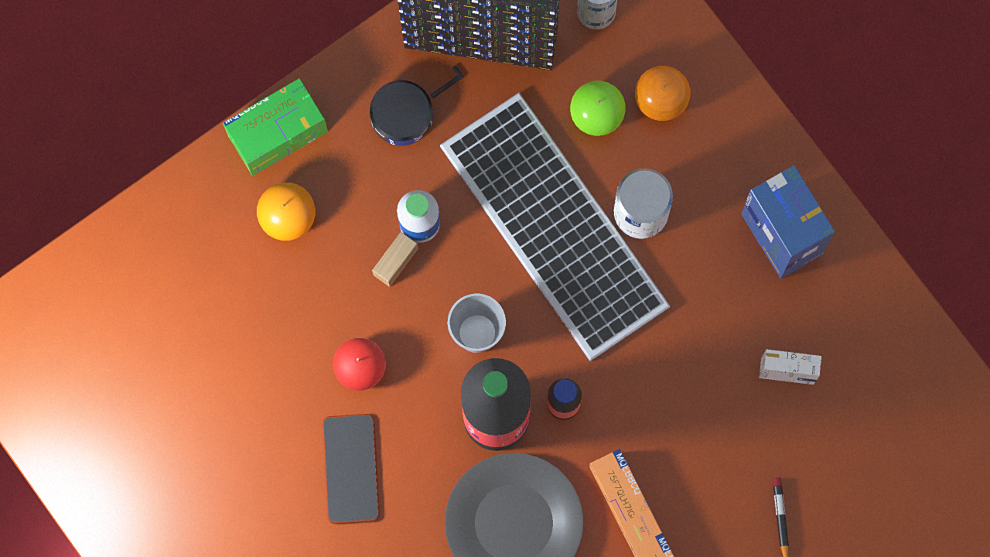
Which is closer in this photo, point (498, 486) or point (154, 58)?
point (498, 486)

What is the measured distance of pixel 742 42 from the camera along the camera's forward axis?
484.1 cm

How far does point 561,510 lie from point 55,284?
29.43 inches

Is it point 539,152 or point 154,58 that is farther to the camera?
point 154,58

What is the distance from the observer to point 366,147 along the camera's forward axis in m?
3.94

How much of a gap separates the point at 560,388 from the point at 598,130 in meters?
0.37

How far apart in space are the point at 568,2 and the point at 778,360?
1.910 feet

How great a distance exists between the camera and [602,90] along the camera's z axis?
388.7cm

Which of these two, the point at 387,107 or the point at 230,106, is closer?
the point at 387,107

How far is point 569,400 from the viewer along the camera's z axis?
3761 mm

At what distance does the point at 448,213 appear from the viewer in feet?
12.87

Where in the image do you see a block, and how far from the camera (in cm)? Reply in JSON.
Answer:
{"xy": [395, 259], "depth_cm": 387.2}

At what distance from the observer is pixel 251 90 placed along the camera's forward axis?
483.1cm

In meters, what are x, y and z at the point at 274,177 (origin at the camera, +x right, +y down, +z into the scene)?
(-0.300, -0.137, 3.933)

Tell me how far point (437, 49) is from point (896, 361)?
0.75 meters

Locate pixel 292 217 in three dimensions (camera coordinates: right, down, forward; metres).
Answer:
(-0.269, -0.081, 3.853)

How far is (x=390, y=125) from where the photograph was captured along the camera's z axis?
3910 mm

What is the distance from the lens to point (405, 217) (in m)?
3.83

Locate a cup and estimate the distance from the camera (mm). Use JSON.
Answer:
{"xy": [476, 322], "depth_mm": 3890}
